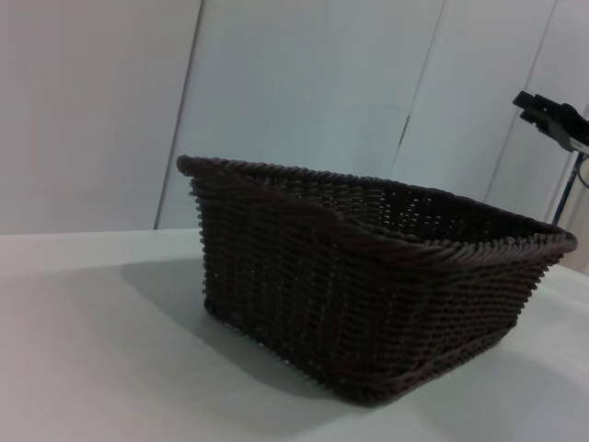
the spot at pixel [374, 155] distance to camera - 27.5 in.
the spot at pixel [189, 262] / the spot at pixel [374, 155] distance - 11.9 in.
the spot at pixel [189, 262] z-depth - 19.7 in.
